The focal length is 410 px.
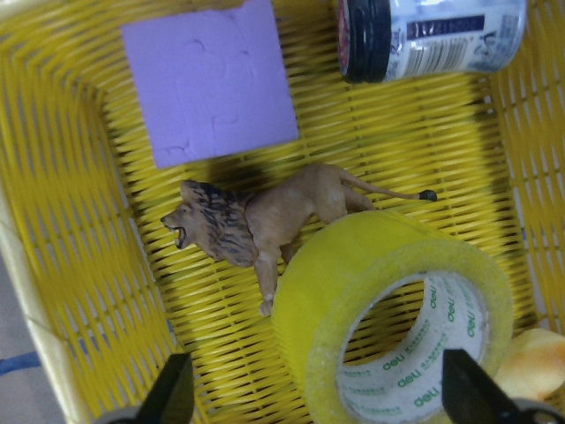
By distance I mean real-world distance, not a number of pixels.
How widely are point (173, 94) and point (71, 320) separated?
0.114 m

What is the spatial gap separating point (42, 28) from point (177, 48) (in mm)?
67

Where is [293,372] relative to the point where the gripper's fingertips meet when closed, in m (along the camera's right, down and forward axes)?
(-0.008, 0.017, 0.031)

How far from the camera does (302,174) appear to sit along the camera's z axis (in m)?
0.210

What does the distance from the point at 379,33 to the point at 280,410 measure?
21.8 cm

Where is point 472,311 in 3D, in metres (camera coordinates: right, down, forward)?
(0.094, 0.048, 0.203)

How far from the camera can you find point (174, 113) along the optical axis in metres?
0.168

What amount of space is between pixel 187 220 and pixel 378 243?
9.2 cm

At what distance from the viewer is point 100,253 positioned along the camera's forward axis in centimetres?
21.1

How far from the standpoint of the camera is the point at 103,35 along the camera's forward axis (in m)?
0.195

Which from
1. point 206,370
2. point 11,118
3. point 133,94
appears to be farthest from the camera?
point 206,370

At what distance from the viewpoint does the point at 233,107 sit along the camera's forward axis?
0.169m

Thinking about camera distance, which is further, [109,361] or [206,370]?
[206,370]

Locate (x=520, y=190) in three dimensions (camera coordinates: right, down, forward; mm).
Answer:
(136, -13, 236)

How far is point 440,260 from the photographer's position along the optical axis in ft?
0.582

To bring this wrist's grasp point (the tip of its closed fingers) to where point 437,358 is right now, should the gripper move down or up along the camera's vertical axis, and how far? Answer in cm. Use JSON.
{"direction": "down", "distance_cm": 2.2}

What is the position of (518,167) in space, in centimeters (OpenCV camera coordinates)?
(13.3, -2.6, 23.2)

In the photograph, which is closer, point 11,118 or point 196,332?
point 11,118

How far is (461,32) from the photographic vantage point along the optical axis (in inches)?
7.20

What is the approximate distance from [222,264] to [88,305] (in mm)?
73

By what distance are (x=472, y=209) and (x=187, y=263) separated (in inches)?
6.73

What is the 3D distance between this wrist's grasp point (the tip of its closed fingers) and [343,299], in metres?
0.027

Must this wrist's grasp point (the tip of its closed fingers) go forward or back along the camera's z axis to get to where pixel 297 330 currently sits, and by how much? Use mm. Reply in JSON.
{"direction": "forward", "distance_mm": 23}

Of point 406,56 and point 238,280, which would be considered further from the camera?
point 238,280

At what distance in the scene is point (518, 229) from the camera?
24.5 cm

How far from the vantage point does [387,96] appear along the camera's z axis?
0.752ft

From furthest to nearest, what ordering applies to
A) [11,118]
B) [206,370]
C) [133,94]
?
1. [206,370]
2. [133,94]
3. [11,118]
